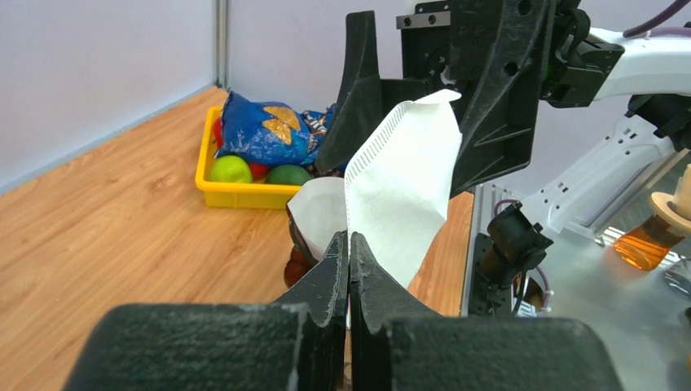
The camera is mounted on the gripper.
In camera coordinates, the spot at pixel <648, 255> has a depth of 756 mm.
The depth at the spot at pixel <574, 314> is 620 mm.
For the spot at pixel <331, 229> versus the spot at pixel <521, 226>, closer to the camera is the spot at pixel <331, 229>.
Between the spot at pixel <161, 164> and the spot at pixel <217, 100>, the one more in the foreground is the spot at pixel <161, 164>.
The z-distance from the camera to the spot at pixel <667, 146> is 438 mm.
Measured in 3D, the distance from the spot at pixel <217, 100> to the spot at pixel <574, 314> is 882 mm.
